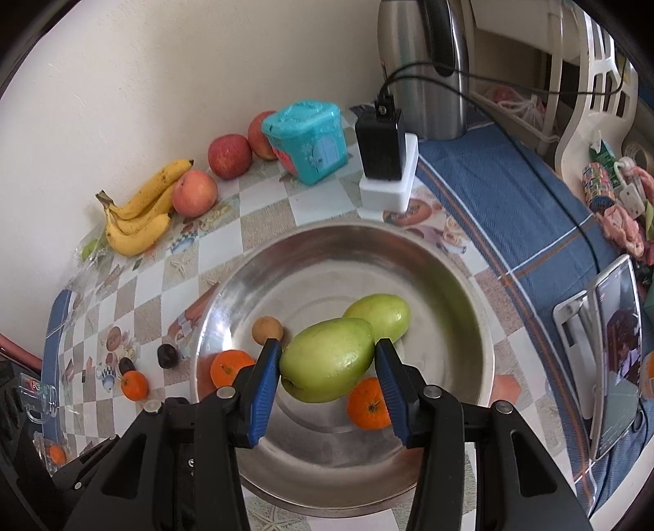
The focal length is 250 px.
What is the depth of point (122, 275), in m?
0.335
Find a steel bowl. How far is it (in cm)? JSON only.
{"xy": [314, 463], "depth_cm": 15.5}
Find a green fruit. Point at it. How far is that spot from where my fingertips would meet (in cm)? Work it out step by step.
Where the fingertips would meet: pixel (327, 350), depth ~ 12.9 cm
Green fruit: pixel (325, 360), depth ~ 10.3 cm
Forward = object depth - fingertip depth = 10.3 - 12.9 = -2.6 cm
Right of the fingertips ~ -0.1 cm
Down from the fingertips ~ -0.3 cm
Total distance = sqrt(forward**2 + right**2 + down**2) = sqrt((-2.6)**2 + (-0.1)**2 + (-0.3)**2) = 2.6 cm
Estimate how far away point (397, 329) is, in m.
0.163
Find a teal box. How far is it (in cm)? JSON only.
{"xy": [305, 133], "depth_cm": 23.4}
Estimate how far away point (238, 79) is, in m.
0.299
